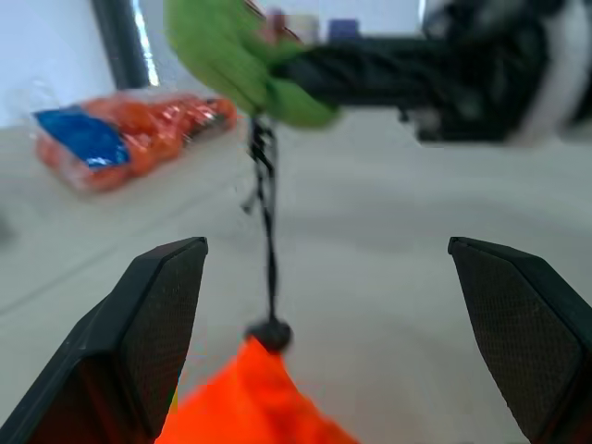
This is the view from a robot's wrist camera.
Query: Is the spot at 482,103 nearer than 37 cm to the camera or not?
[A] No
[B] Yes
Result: B
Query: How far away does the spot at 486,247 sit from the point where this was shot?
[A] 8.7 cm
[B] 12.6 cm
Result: A
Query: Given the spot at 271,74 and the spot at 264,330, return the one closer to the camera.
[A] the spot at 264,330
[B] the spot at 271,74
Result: B
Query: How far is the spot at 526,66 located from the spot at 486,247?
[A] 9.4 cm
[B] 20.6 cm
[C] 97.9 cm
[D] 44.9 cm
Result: A
